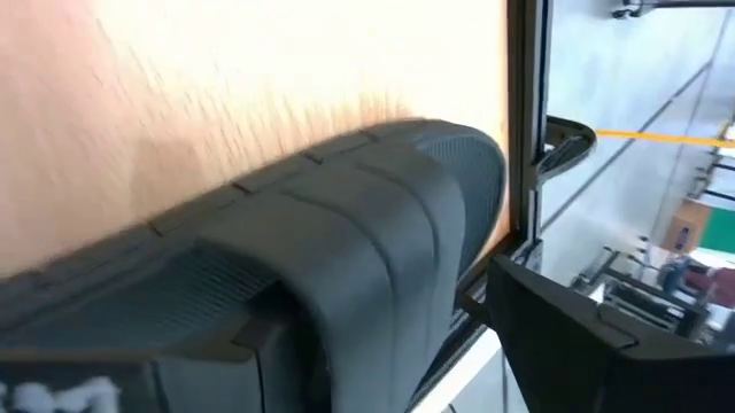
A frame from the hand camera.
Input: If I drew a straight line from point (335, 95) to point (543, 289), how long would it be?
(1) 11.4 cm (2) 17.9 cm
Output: (1)
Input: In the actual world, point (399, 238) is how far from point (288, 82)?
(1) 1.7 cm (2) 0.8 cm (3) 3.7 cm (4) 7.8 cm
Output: (4)
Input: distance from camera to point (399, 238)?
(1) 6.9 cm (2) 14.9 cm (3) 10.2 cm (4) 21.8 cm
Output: (3)
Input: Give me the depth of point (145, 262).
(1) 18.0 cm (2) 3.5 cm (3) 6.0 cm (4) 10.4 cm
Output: (4)
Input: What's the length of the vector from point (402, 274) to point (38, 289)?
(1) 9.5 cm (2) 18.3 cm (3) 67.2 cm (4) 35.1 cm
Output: (1)
